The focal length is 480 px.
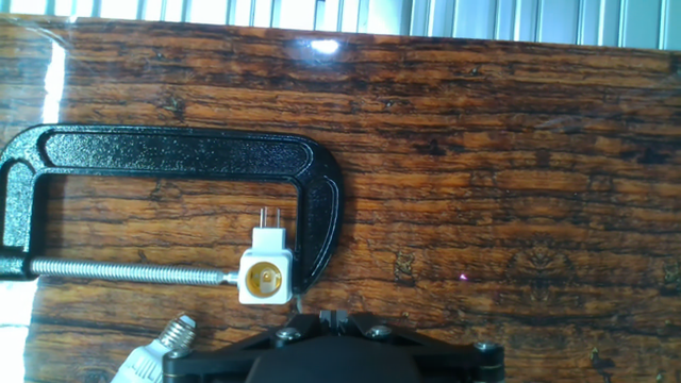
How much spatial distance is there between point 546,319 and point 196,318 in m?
0.314

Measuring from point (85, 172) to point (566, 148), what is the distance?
0.427 m

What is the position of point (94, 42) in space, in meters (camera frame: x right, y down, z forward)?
(-0.223, -0.129, 0.431)

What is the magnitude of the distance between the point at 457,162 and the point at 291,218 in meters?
0.160

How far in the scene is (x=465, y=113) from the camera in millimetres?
441

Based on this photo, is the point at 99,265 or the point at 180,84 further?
the point at 180,84

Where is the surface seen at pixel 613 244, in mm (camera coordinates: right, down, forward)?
(247, 52, 442)

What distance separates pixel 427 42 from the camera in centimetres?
44.2

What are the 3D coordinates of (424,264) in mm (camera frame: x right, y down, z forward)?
(73, 70, 435)

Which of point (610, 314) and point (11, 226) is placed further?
point (610, 314)

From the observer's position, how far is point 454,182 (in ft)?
1.439

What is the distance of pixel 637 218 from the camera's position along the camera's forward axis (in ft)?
1.456

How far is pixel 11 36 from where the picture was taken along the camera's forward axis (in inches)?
16.86

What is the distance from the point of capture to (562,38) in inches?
17.65

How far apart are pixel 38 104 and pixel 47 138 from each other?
3.7 centimetres

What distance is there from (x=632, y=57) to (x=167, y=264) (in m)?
0.465

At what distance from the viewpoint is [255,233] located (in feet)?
1.362

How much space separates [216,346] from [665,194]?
16.97 inches

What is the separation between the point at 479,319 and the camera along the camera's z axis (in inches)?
17.14

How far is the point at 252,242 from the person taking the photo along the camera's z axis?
1.410ft
